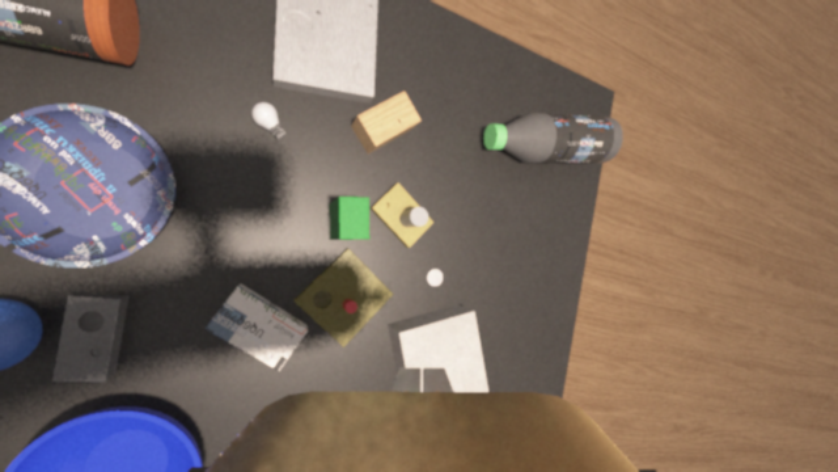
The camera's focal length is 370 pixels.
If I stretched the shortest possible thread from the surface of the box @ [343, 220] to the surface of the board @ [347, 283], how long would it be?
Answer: Around 0.9cm
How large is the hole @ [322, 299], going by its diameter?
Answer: Around 1.9cm
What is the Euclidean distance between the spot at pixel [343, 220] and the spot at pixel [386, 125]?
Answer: Around 12.4cm
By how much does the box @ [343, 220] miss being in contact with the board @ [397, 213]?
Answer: Around 1.8cm
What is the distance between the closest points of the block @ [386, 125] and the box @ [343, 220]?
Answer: Around 6.1cm
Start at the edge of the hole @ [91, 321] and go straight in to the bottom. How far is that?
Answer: Around 0.8cm
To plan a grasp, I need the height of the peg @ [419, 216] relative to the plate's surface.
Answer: Around 3.8cm
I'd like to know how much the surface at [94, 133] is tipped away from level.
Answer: Around 40°
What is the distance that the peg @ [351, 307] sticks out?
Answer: Around 2.0cm
